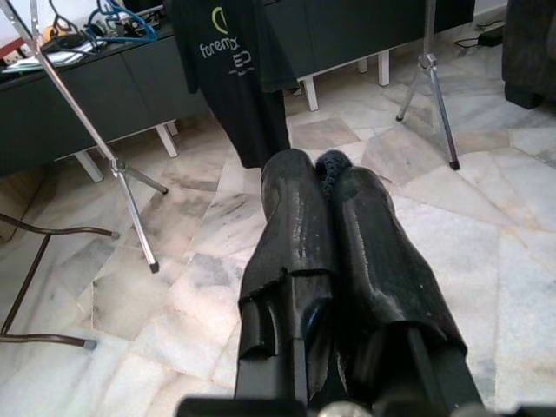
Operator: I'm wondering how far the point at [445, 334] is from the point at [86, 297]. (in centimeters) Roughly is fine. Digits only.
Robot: 131
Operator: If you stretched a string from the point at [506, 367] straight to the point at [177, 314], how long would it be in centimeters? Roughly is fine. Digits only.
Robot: 82
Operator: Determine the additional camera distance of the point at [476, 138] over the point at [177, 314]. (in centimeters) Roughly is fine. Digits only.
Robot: 29
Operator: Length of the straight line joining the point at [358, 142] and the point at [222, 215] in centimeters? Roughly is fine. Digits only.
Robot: 63
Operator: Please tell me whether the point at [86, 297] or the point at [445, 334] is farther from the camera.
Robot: point at [86, 297]
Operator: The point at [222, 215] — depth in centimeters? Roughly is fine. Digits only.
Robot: 131
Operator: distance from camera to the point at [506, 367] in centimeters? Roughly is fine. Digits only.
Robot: 73
